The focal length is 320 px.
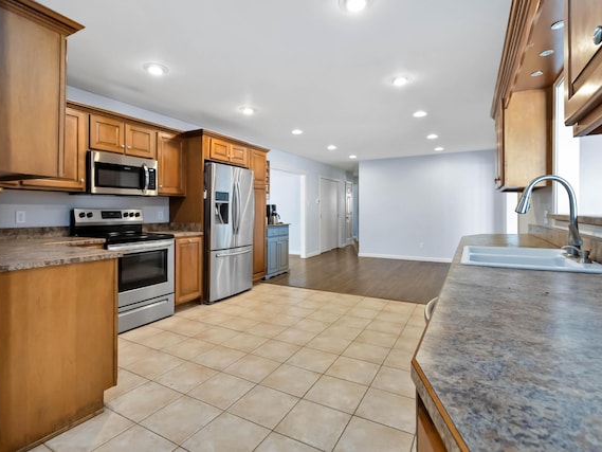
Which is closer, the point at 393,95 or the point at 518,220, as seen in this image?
the point at 393,95

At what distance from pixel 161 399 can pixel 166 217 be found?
2578 mm

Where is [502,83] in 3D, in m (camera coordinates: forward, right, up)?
(2.72, 1.67, 1.19)

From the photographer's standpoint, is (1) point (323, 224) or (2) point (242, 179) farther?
(1) point (323, 224)

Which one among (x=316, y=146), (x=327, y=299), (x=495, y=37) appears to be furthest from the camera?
(x=316, y=146)

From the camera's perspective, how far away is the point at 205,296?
3820 mm

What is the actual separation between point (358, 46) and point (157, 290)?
9.39 feet

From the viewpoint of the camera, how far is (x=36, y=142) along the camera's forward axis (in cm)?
153

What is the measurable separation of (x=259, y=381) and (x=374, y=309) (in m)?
1.88

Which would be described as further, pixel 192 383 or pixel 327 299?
pixel 327 299

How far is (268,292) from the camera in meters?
4.36

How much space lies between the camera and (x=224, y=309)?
11.9ft

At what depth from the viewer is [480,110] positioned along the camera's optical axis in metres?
3.94

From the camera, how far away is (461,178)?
6775 millimetres

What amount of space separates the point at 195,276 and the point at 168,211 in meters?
0.98

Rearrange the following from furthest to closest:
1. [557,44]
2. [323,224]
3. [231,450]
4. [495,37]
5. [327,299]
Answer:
1. [323,224]
2. [327,299]
3. [495,37]
4. [557,44]
5. [231,450]

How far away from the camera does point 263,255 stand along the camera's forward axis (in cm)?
502

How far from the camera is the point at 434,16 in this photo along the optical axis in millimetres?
2053

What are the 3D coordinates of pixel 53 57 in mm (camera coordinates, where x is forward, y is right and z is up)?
(1569, -1256, 852)

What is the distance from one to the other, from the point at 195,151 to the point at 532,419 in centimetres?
391

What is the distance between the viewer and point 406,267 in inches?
249

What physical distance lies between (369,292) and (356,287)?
329 mm

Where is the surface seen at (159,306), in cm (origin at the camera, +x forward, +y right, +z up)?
(323, -146, -83)
